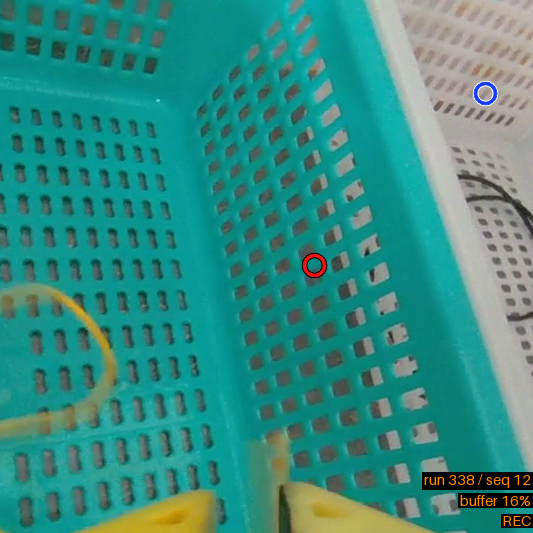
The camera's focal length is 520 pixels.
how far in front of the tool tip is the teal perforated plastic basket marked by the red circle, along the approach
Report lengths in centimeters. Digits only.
11.5
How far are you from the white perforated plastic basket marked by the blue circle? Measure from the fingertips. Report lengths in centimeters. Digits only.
35.3
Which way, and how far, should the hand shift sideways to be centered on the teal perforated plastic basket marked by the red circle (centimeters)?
2.4 right
